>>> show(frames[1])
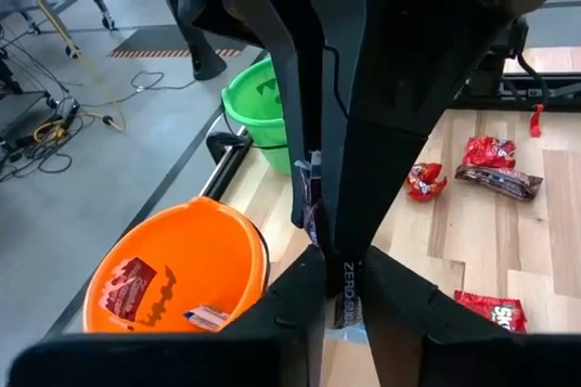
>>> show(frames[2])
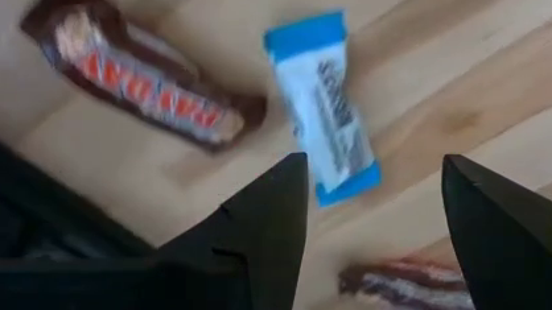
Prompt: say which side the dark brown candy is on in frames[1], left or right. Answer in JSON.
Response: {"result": "right"}

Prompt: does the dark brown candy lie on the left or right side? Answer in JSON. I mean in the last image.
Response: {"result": "left"}

